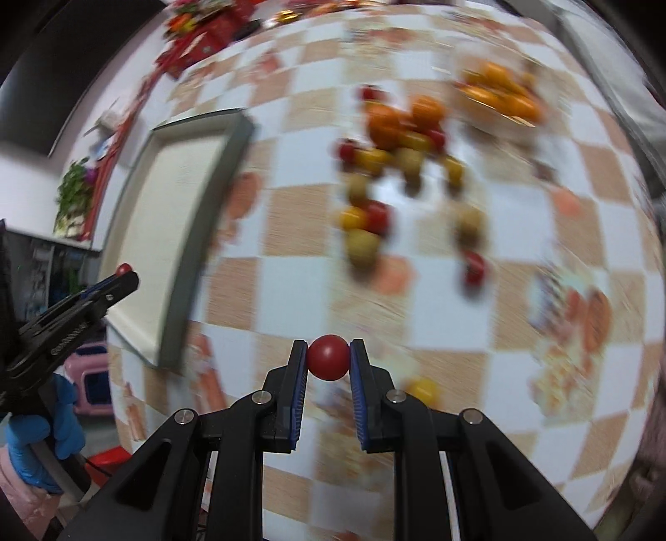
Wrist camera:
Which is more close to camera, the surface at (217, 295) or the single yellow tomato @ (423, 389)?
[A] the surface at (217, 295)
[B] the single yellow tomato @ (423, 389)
B
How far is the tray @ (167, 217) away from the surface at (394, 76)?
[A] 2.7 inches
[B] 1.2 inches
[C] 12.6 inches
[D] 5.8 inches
C
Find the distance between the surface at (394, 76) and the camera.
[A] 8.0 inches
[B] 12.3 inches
A
